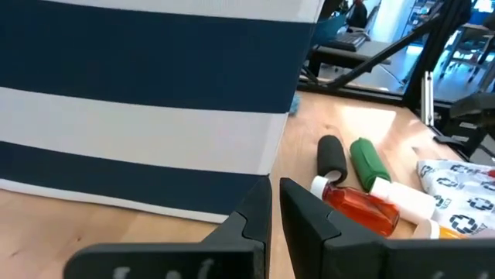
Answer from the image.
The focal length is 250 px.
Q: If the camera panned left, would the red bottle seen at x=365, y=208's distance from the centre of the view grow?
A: yes
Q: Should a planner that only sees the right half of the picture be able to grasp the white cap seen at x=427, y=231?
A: yes
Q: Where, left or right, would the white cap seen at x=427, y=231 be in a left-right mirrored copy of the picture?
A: left
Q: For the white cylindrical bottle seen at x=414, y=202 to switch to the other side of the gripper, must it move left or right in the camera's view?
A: left
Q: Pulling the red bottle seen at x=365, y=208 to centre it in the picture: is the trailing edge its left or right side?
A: right
